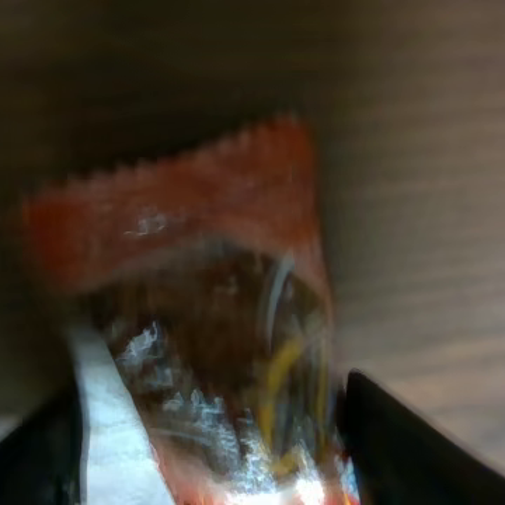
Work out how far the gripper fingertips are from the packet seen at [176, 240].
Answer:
4.1 centimeters
